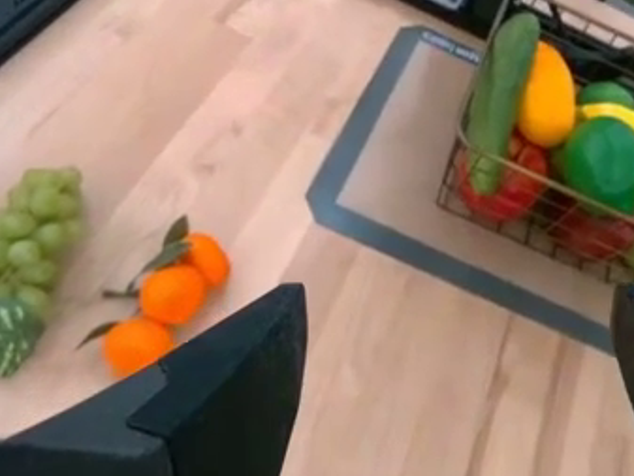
closer one? the spot at pixel (561, 230) / the spot at pixel (305, 104)
A: the spot at pixel (305, 104)
B: the spot at pixel (561, 230)
Answer:
B
Estimate the camera's range to the spot at pixel (10, 426).
A: 92.0 cm
B: 19.2 cm
C: 8.8 cm
D: 42.1 cm
Answer:
D
Find the depth of the spot at pixel (14, 424).
A: 21.9 cm
B: 42.2 cm
C: 5.9 cm
D: 11.3 cm
Answer:
B
How much distance separates the camera from the spot at pixel (520, 339)?
A: 50.1 cm
B: 75.6 cm
Answer:
A
Can you tell if the spot at pixel (475, 444) is more than 20 cm away from the camera?
A: Yes
B: No
Answer:
A
